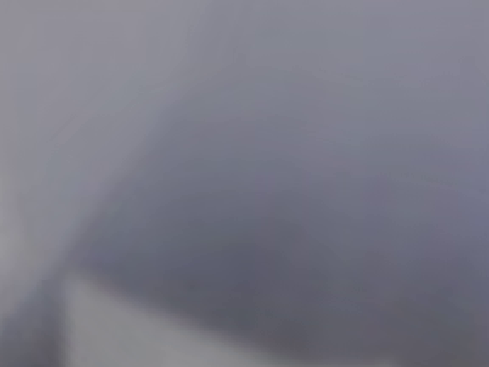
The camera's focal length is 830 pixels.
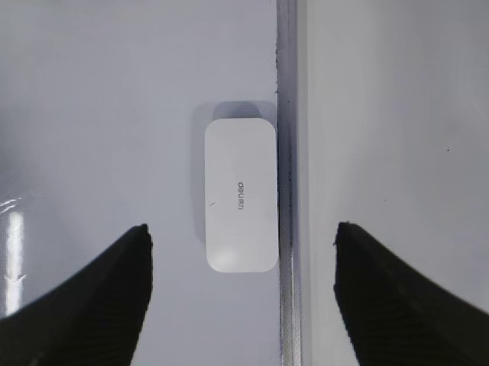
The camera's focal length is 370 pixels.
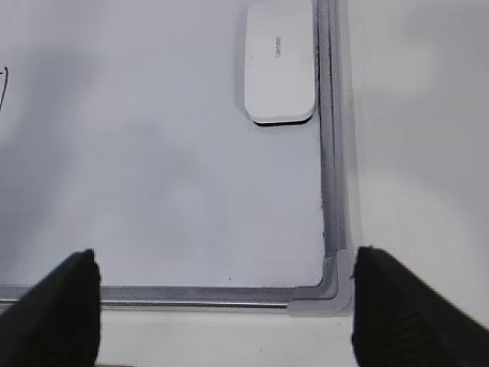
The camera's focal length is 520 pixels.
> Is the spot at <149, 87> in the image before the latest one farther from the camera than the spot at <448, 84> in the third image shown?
no
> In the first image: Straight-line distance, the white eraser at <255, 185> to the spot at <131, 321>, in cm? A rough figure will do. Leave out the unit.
2
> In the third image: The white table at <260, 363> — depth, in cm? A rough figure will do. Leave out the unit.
40
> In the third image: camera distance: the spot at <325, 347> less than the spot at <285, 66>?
yes
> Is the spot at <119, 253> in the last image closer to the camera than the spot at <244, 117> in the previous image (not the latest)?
no
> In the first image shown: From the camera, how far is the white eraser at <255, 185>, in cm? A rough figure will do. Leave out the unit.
9
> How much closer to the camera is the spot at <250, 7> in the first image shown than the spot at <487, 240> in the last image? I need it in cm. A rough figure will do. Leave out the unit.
32
